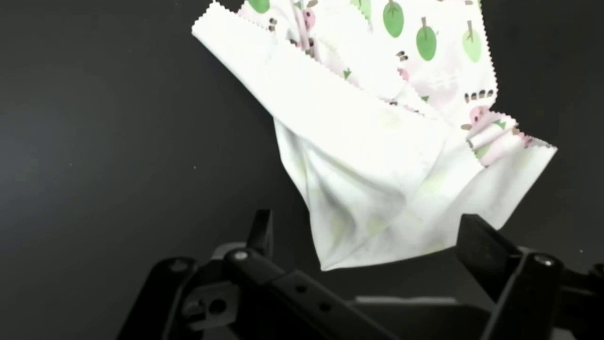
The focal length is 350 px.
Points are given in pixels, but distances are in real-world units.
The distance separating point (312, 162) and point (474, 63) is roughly 111 mm.
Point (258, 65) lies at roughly 190 mm from the camera.
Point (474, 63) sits 203 mm from the camera.
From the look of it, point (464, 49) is 205 mm from the camera.
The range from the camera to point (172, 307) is 85 mm.
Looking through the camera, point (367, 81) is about 202 mm away.
